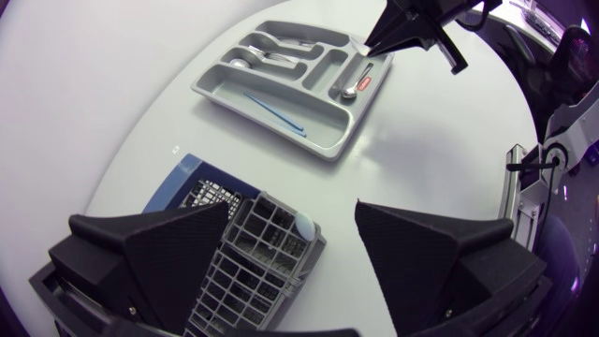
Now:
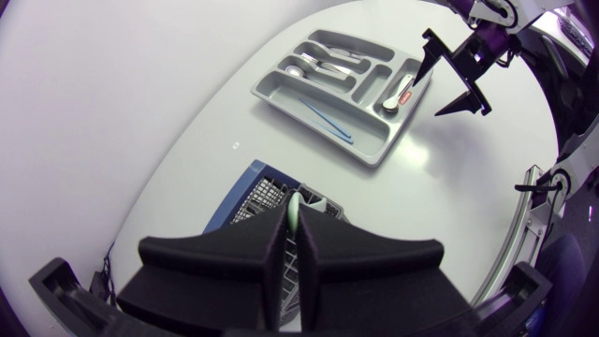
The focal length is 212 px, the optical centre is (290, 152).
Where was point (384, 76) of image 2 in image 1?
[339, 62]
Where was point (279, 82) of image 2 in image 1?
[223, 77]
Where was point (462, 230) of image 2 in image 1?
hidden
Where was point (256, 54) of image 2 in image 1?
[202, 52]
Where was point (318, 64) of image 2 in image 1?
[266, 55]
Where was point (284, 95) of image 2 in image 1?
[228, 91]
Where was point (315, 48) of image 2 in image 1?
[263, 39]
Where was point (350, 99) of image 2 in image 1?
[301, 86]
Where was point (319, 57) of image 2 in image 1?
[267, 49]
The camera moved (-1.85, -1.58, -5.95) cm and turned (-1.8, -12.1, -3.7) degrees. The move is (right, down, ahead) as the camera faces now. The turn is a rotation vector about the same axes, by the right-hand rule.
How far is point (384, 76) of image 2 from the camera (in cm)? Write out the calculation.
In image 1: (339, 62)
Lens distortion: too large to triangulate
Depth ≈ 42.7 cm
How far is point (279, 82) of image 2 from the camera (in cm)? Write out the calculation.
In image 1: (223, 77)
Lens distortion: too large to triangulate
Depth ≈ 54.8 cm
